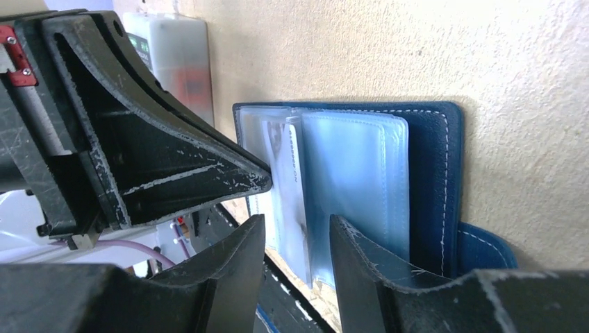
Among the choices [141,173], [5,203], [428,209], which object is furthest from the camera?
[5,203]

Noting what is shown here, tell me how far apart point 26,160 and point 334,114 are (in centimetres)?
12.4

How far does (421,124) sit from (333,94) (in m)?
0.049

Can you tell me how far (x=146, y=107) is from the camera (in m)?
0.133

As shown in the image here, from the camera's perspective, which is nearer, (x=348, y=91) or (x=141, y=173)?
(x=348, y=91)

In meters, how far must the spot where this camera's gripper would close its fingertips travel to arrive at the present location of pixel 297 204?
0.012

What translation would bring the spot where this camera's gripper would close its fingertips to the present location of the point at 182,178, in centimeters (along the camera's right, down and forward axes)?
(-6.2, -2.2, 1.5)

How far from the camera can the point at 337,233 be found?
4.67 inches

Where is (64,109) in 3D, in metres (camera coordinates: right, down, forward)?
(-0.092, -0.024, 0.116)

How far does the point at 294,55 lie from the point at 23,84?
0.110 m

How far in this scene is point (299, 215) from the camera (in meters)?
0.158

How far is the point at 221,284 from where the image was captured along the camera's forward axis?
2.63 inches

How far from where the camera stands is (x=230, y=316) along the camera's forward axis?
0.075m

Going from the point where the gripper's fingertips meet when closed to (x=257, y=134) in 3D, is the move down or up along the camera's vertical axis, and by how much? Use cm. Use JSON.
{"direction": "up", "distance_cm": 4.9}

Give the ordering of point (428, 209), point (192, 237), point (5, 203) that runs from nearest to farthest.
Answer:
point (428, 209) < point (5, 203) < point (192, 237)

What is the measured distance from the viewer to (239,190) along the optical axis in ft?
0.586

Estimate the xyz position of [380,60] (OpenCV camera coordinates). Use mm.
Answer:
(30, -41, 112)

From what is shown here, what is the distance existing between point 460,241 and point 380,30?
0.263ft

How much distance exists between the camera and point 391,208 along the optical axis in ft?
0.359

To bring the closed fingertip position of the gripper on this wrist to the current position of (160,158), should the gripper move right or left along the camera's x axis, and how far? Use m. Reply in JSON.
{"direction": "left", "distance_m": 0.070}

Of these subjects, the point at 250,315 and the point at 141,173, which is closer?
the point at 250,315

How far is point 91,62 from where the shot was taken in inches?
4.47

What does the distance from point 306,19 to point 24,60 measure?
110 mm

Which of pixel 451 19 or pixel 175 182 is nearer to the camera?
pixel 451 19

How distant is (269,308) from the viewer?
26.3 cm

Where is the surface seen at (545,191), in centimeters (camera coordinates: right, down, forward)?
(6.7, 0.6, 8.1)
